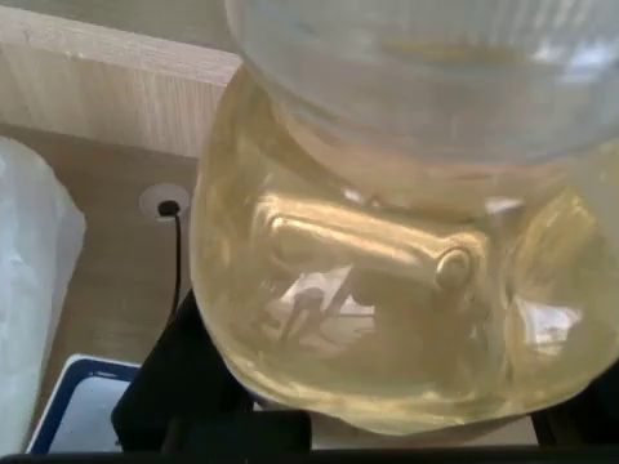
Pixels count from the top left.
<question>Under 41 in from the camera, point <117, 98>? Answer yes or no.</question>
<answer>yes</answer>
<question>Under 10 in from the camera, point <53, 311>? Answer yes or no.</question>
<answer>no</answer>
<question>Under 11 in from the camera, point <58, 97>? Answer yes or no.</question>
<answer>no</answer>
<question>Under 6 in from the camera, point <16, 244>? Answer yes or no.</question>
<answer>no</answer>
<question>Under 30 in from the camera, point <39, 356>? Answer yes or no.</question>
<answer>yes</answer>
